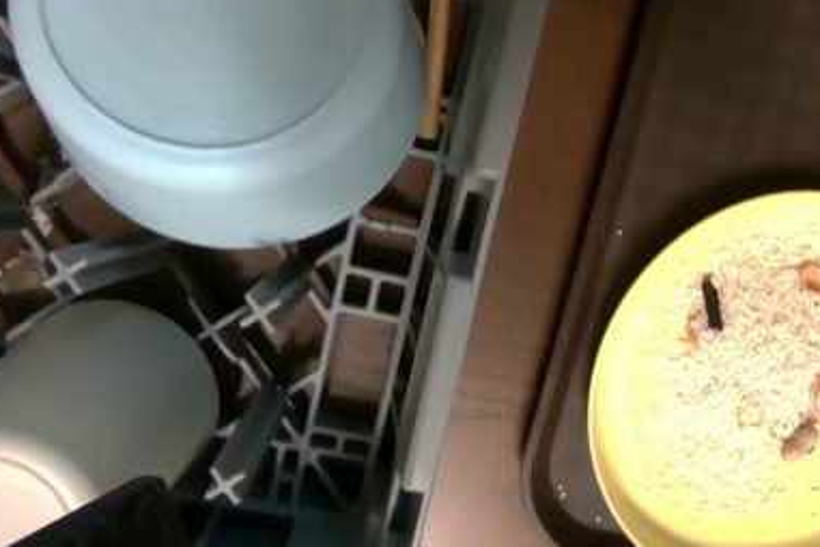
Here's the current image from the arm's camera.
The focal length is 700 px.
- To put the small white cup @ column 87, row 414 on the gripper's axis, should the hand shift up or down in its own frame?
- Down.
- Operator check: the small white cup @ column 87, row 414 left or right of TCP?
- Left.
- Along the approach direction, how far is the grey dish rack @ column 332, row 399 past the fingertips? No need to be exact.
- 16cm.
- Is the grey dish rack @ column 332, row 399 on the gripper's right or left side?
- Left.
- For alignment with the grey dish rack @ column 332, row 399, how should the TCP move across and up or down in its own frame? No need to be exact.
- Left by 7cm; down by 11cm.
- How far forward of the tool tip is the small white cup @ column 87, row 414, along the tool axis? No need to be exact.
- 9cm.
